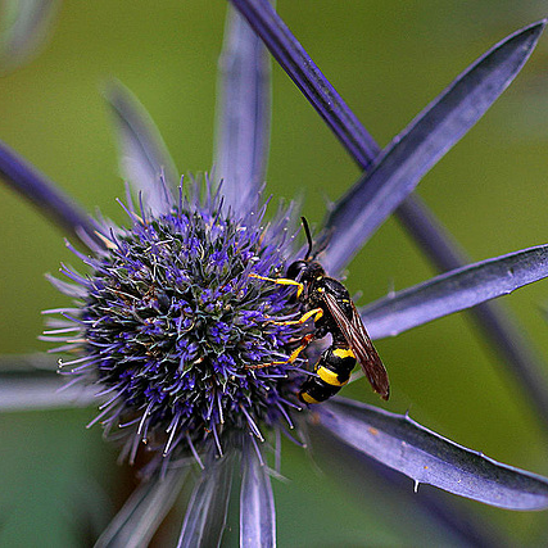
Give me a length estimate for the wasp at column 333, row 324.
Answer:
12 mm.
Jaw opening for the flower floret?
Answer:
15 mm.
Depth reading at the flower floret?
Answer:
69 mm.
